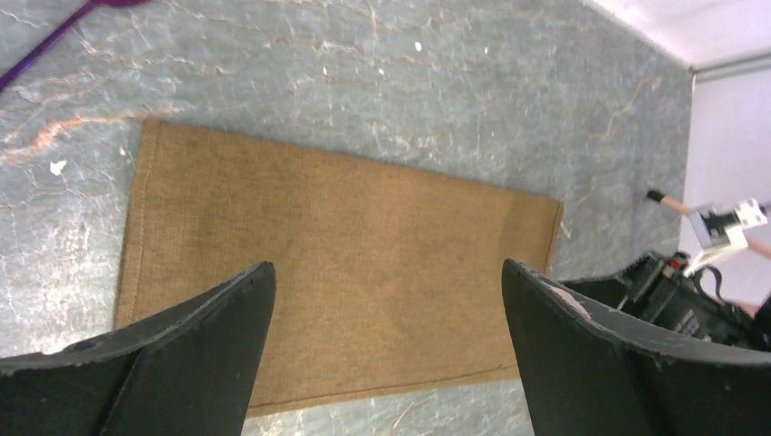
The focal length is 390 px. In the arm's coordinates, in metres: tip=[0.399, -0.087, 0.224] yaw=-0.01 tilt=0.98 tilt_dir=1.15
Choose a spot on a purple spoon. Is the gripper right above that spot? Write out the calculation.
Purple spoon: pixel (44, 47)
Going straight down, the gripper lands at: (260, 238)
Error right in the picture ~ -0.137 m
Error up in the picture ~ 0.130 m
Picture right, in the arm's axes = (cos(yaw), sin(yaw)) = (cos(-0.01), sin(-0.01)) = (1.000, -0.010)
Picture up, in the arm's axes = (-sin(yaw), cos(yaw)) = (0.010, 1.000)
Move = error right * picture right + error up * picture up = -0.137 * (1.000, -0.010) + 0.130 * (0.010, 1.000) = (-0.136, 0.131) m
Target = tip + move = (0.399, -0.087) + (-0.136, 0.131) = (0.263, 0.044) m
Distance to move = sqrt((-0.136)**2 + 0.131**2) = 0.189 m
Lined up (within 0.02 m)? 0.189 >= 0.02, so no
